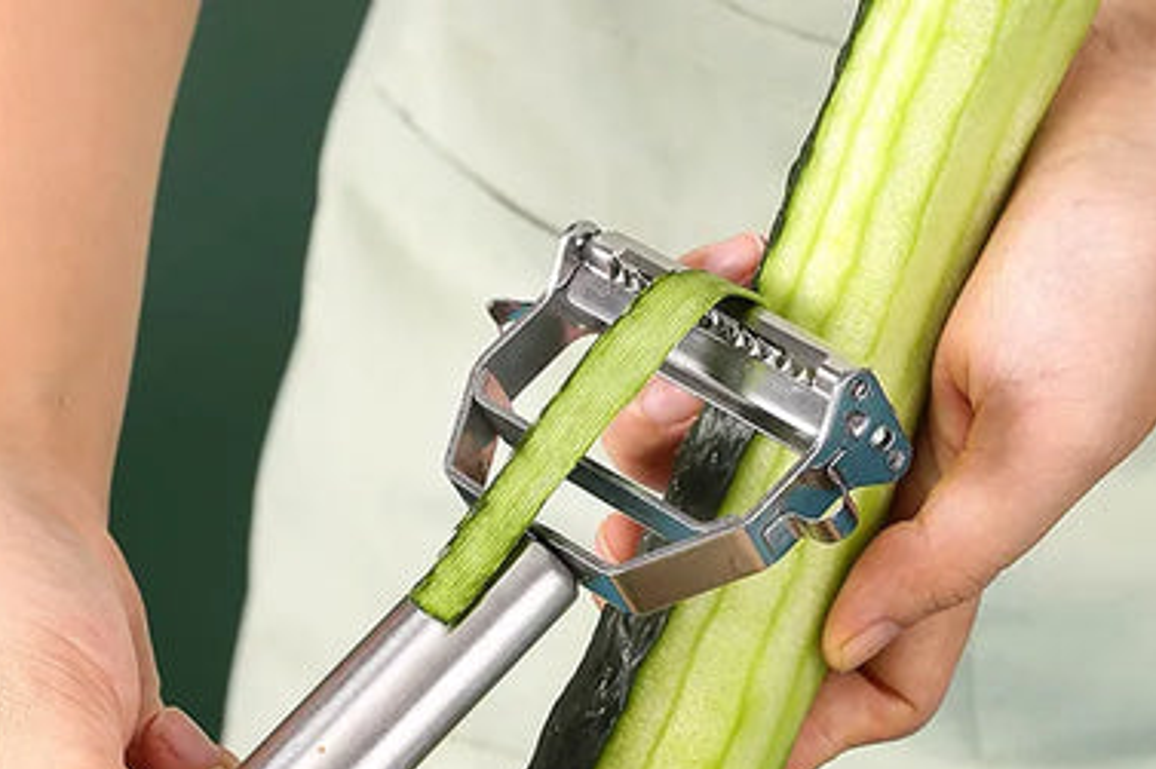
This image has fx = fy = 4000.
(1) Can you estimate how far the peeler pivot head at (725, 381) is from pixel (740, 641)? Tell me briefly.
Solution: 6.7 centimeters or so.
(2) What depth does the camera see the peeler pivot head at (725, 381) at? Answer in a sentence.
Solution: I'd estimate 60.6 centimeters.
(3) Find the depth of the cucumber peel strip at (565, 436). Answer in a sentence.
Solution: I'd say 58.5 centimeters.
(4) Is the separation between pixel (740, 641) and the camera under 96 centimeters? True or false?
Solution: True
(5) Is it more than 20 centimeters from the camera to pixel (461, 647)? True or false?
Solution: True
